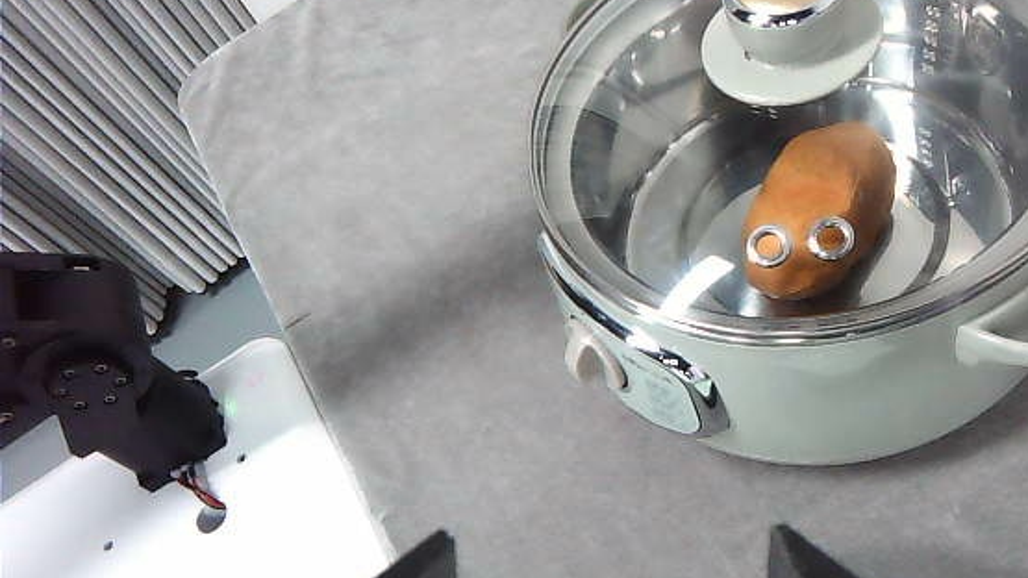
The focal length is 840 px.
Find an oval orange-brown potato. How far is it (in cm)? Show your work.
Pixel: (834, 171)
Edge pixels: (778, 296), (864, 124)
Span in the image = √((864 − 778)² + (296 − 124)²) = 192 px
True span ≈ 9.0 cm
Depth = focal length × true span / span in the image = 840 × 9.0 / 192 = 39.4 cm
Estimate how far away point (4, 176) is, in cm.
132.0
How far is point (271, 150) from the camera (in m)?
0.645
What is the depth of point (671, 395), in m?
0.355
